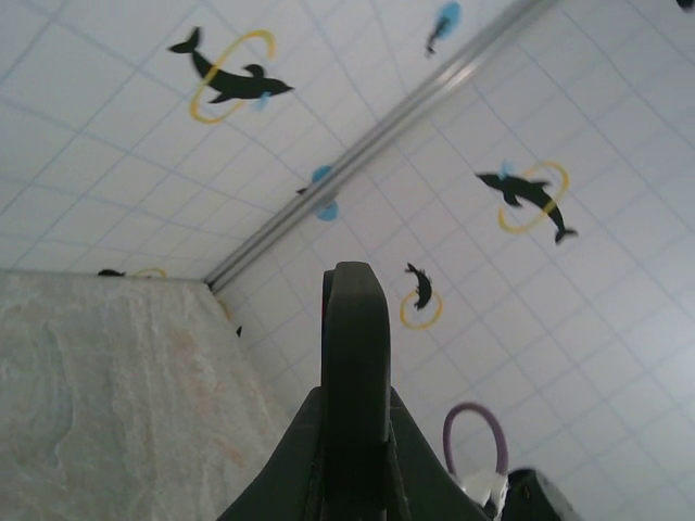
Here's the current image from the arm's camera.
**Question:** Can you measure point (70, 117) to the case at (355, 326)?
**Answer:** 43.9 cm

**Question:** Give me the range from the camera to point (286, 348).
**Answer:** Roughly 83.2 cm from the viewpoint.

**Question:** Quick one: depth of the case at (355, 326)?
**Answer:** The case at (355, 326) sits about 7.4 cm away.

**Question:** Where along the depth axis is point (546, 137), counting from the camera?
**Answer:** It's roughly 71.4 cm from the lens.

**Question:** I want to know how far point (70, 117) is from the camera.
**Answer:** About 39.5 cm from the camera.

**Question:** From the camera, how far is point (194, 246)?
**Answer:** Looks like 73.4 cm.

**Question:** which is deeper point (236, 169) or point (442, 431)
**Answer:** Point (442, 431) is the more distant one.

